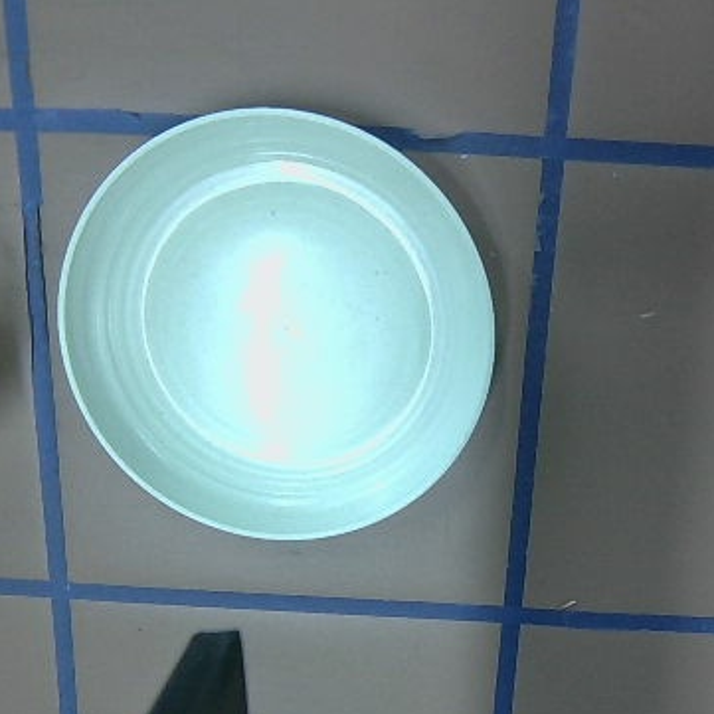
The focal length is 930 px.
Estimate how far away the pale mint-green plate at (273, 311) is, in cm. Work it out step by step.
Real size: about 19.3 cm
Opposite edges: (60, 324), (493, 324)
Apparent size = 493 - 60 = 433 px
Depth = focal length * real size / apparent size = 930 * 19.3 / 433 = 41.5 cm
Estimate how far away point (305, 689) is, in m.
0.499
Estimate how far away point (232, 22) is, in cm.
39.8
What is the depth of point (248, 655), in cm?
49.3
